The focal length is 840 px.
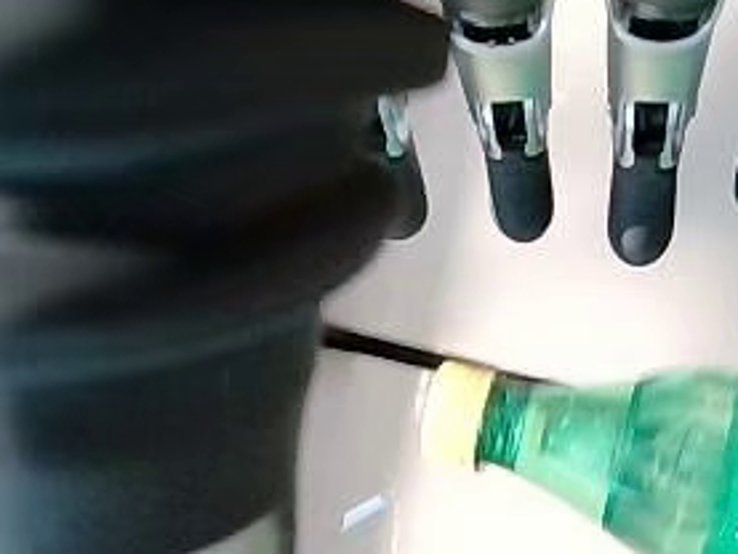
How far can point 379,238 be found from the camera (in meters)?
0.068

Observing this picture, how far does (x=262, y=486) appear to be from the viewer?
0.069 metres

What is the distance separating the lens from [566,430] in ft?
0.630

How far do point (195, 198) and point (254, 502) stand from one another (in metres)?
0.026

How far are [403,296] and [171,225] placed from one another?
0.415m

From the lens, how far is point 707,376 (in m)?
0.190

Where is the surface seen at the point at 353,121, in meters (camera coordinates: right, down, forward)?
(-0.001, -0.011, 0.063)

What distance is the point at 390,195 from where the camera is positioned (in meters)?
0.069

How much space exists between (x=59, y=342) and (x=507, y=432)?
0.154 metres

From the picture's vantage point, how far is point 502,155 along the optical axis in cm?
17.2

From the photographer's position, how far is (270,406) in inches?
2.62

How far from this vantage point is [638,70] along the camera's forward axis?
0.147 metres

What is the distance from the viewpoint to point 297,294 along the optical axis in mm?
62

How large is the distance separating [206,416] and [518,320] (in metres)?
0.402

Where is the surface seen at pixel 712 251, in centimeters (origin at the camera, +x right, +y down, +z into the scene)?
(18.3, -1.5, 43.7)

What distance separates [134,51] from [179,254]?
0.012 m

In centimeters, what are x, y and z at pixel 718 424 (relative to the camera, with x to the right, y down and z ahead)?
(7.8, 3.2, 17.9)
